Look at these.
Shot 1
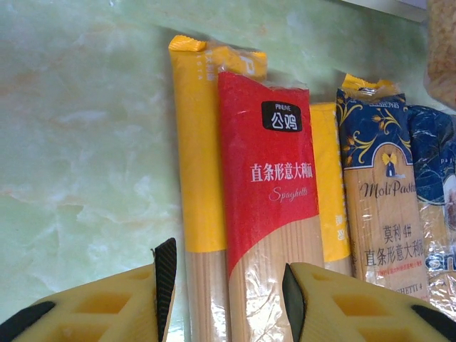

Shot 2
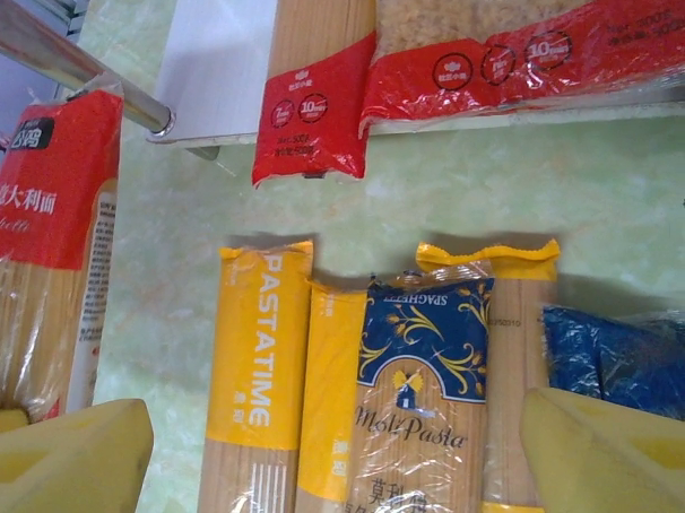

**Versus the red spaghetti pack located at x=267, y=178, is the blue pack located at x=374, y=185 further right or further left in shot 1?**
right

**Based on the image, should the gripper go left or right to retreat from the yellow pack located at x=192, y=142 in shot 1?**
right

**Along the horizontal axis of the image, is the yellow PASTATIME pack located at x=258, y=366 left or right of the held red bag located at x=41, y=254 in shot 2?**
right

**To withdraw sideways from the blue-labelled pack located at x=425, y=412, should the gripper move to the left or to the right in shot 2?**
left

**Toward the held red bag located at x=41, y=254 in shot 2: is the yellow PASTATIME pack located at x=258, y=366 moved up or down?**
up

